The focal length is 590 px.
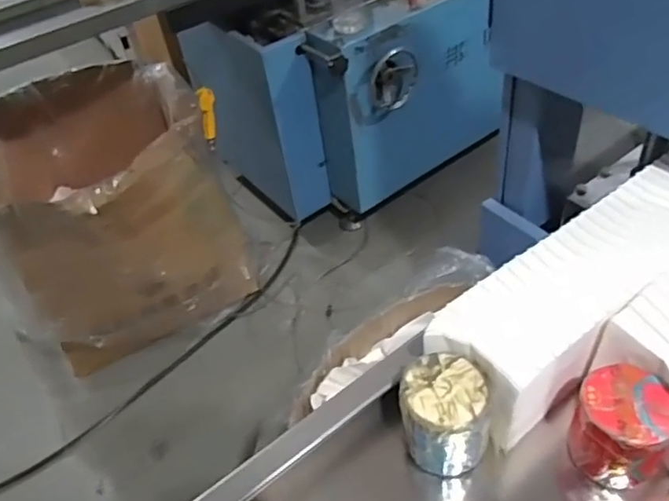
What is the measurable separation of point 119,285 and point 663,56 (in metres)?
1.339

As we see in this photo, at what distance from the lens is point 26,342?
182.2cm

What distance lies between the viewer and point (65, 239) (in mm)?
1435

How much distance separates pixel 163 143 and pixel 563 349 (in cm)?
118.9

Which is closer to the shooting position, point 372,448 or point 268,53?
point 372,448

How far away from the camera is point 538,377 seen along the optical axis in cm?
55.8

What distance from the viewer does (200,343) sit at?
186.3 centimetres

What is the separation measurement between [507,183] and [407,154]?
37.39 inches

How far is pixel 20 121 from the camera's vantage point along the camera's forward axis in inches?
69.80

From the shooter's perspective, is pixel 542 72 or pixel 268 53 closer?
pixel 542 72

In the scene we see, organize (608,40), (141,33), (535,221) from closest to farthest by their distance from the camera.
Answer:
1. (608,40)
2. (535,221)
3. (141,33)

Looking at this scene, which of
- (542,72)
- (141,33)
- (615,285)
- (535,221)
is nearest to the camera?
(615,285)

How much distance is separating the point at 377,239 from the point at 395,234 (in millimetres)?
76

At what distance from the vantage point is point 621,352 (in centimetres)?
58.8

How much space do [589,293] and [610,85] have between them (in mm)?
341

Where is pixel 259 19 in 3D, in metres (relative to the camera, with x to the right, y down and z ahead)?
(-0.225, -0.693, 1.744)

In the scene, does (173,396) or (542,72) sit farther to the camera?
(173,396)

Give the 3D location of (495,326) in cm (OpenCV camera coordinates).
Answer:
(16.1, 7.5, 59.2)

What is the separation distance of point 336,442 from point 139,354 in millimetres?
1348

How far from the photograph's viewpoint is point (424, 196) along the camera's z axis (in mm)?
2168

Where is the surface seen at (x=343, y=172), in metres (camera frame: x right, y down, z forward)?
(0.032, -0.259, 1.943)

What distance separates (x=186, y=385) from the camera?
1785 millimetres

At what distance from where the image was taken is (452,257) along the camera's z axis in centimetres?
108.0
